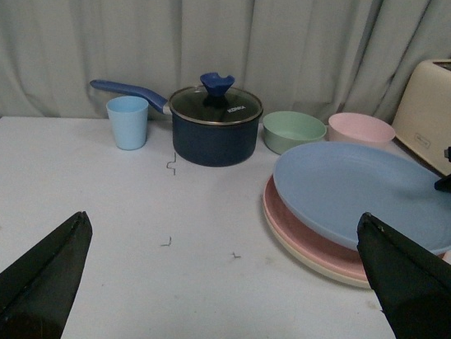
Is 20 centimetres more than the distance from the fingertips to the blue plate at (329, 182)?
Nope.
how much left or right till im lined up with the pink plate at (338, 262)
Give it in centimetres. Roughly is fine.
right by 16
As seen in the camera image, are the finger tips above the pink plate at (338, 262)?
Yep.
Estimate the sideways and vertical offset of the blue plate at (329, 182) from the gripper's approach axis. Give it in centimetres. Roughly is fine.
right by 20, down by 22
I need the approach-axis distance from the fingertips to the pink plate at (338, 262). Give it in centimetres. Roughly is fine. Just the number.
18
